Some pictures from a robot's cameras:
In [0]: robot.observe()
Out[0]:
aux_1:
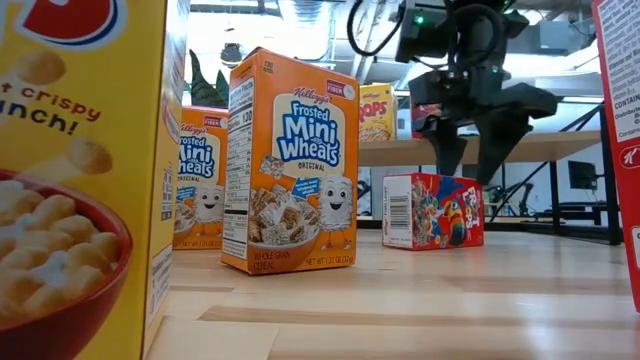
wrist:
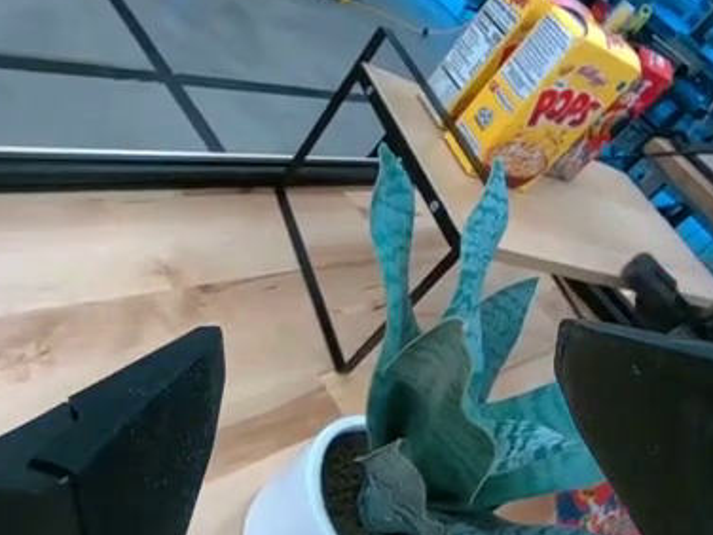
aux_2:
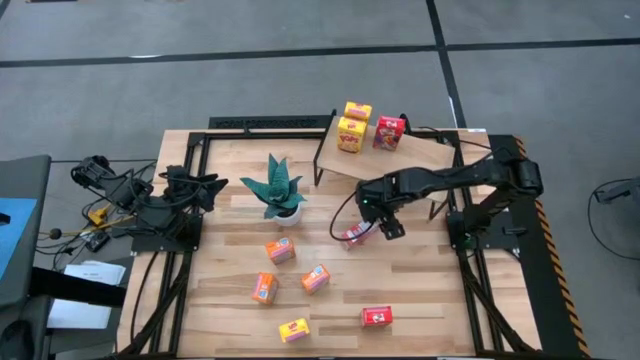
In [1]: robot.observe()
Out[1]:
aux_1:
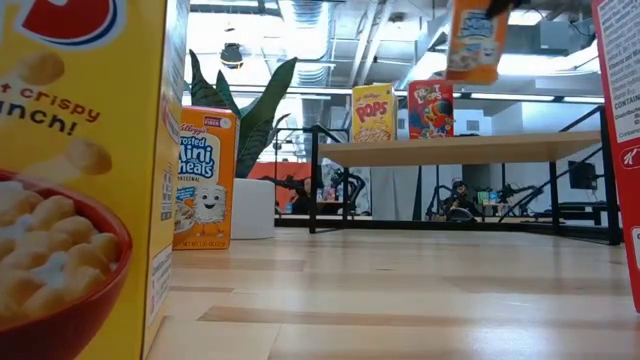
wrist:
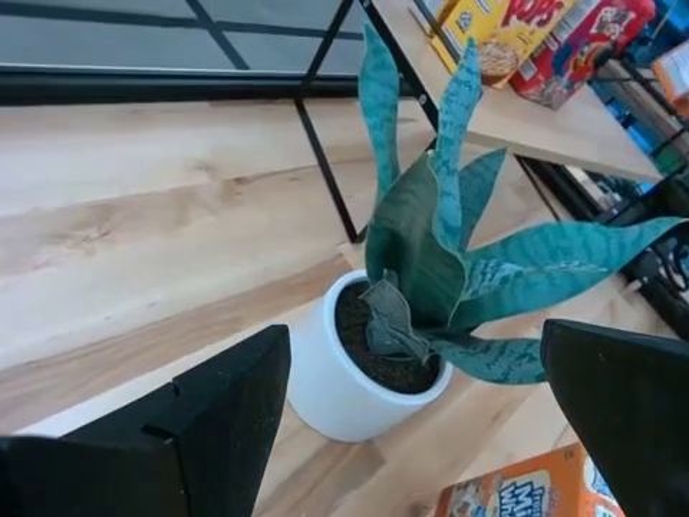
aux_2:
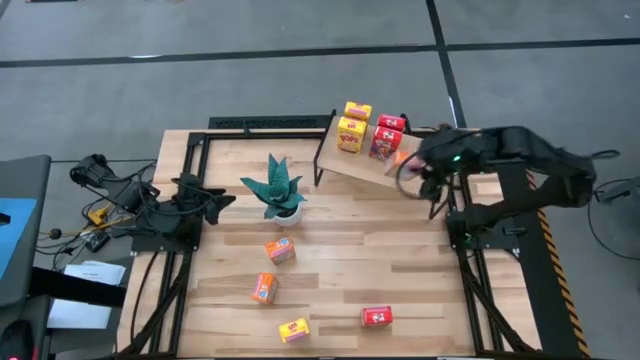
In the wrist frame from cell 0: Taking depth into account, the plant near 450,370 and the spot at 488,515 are 5 inches apart.
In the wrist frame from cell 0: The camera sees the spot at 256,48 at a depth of 91 inches.
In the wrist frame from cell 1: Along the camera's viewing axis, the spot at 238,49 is 80 inches out.
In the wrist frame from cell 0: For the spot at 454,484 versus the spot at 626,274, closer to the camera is the spot at 454,484.
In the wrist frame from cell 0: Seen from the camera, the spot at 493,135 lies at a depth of 17 inches.
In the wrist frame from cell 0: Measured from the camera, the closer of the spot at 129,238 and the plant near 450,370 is the plant near 450,370.
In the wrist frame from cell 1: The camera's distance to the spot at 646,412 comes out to 3 inches.
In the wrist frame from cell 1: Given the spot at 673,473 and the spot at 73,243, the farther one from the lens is the spot at 73,243.
